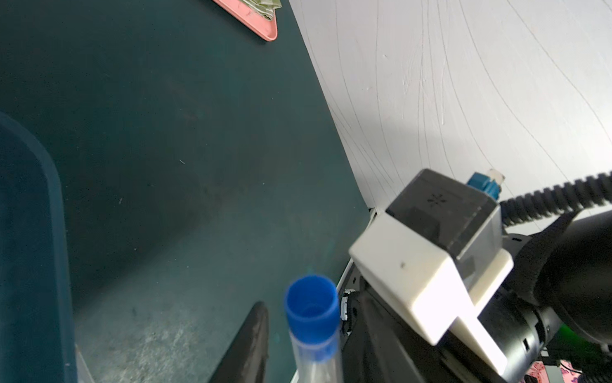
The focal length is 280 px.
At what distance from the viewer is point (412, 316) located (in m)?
0.09

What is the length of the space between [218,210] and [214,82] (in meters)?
0.16

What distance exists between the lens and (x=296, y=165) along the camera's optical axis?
0.48 meters

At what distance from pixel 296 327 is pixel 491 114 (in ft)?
2.04

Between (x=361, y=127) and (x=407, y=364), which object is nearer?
(x=407, y=364)

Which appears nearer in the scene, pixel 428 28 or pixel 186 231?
pixel 186 231

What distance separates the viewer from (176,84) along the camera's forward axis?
316 mm

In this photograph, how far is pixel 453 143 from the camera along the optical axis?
59.6cm

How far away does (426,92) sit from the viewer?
0.58 metres

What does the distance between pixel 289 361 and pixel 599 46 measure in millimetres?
681

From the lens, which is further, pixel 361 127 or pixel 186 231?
pixel 361 127

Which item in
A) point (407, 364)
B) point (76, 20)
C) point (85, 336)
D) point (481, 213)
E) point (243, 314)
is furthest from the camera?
point (243, 314)

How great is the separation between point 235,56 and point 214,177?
18.9 centimetres

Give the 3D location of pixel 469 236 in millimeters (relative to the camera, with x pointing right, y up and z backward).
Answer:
(53, -13, -89)

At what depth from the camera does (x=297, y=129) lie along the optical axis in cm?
51.0

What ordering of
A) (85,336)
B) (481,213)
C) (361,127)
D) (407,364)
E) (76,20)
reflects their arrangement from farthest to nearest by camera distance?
(361,127) > (76,20) > (85,336) > (481,213) > (407,364)

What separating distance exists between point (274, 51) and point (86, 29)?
31.4 cm

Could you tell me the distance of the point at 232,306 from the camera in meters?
0.32

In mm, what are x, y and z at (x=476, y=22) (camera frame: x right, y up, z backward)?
(328, 305, -497)

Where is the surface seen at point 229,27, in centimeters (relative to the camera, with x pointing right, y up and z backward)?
(-11.9, 23.9, -41.1)

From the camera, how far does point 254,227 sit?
0.38 metres

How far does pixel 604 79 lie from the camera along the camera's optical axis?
45.3 cm

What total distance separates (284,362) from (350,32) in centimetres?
60.0
